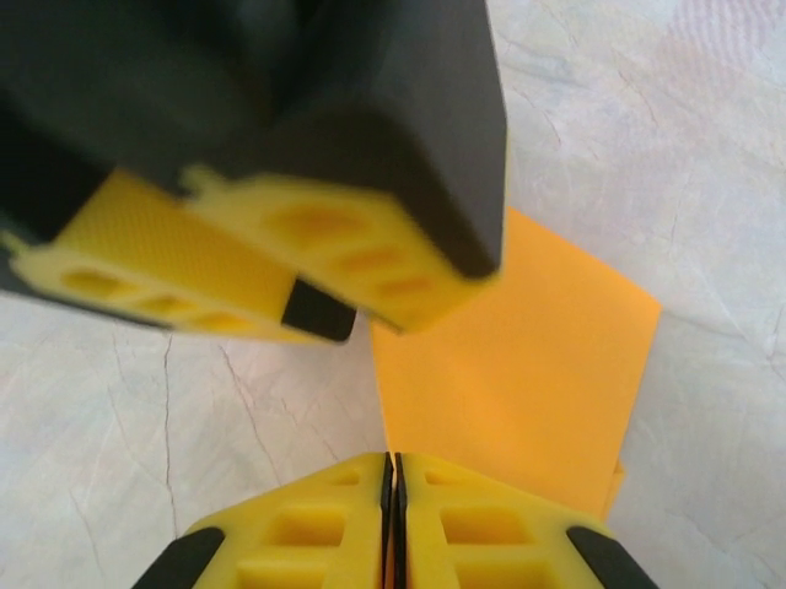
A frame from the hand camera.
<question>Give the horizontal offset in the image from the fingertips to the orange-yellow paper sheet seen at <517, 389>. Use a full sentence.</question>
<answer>To line the gripper up with the orange-yellow paper sheet seen at <517, 389>, it needs to move 37 millimeters to the right.</answer>
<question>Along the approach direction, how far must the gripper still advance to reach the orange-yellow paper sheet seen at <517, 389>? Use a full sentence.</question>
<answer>Looking down the gripper's axis, the fingertips are behind the orange-yellow paper sheet seen at <517, 389> by 48 millimeters.</answer>
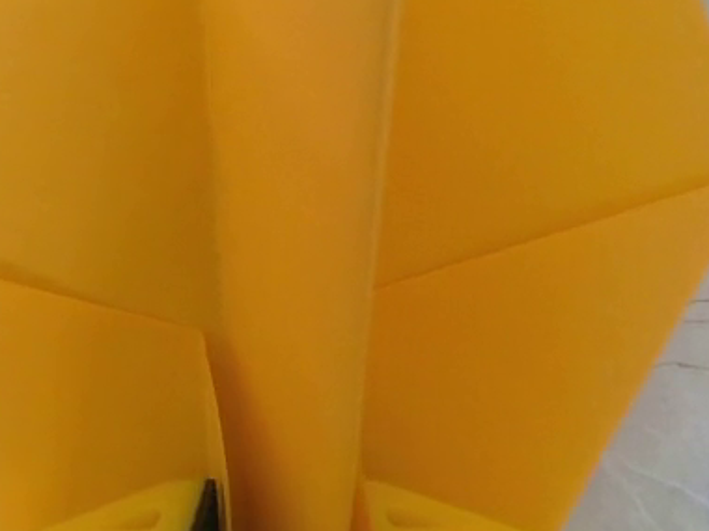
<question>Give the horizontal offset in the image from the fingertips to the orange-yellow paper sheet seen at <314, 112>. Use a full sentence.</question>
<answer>To line the gripper up with the orange-yellow paper sheet, it needs to move 5 millimeters to the right.</answer>
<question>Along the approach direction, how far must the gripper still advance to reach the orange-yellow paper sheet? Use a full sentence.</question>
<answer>Looking down the gripper's axis, the fingertips are behind the orange-yellow paper sheet by 17 millimeters.</answer>
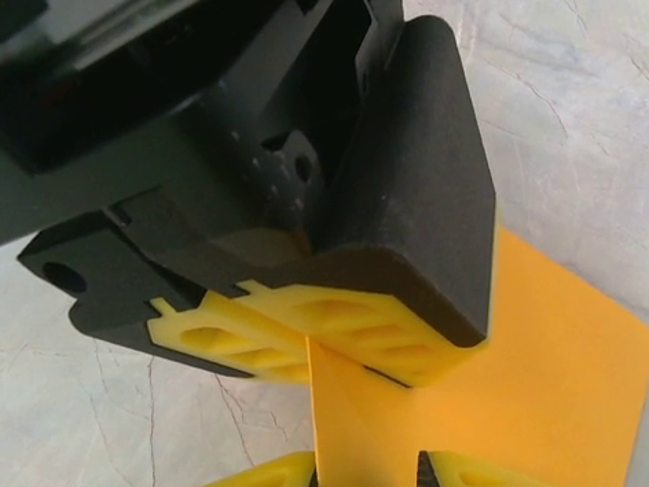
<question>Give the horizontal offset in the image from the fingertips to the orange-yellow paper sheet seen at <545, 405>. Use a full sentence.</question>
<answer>To line the gripper up with the orange-yellow paper sheet, it needs to move 46 millimeters to the right.</answer>
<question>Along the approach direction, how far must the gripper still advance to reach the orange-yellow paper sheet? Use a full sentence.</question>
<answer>Looking down the gripper's axis, the fingertips are behind the orange-yellow paper sheet by 46 millimeters.</answer>
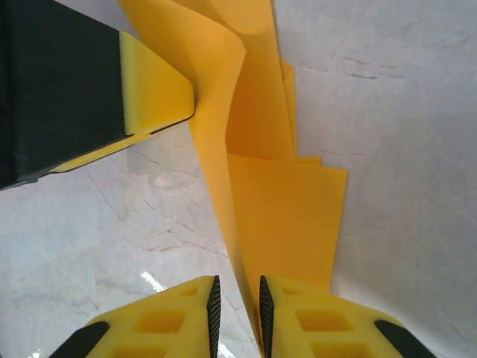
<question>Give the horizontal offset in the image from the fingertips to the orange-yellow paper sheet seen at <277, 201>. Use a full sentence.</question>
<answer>To line the gripper up with the orange-yellow paper sheet, it needs to move 15 millimeters to the right.</answer>
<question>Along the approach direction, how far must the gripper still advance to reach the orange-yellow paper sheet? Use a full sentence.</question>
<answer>Looking down the gripper's axis, the fingertips are behind the orange-yellow paper sheet by 31 millimeters.</answer>
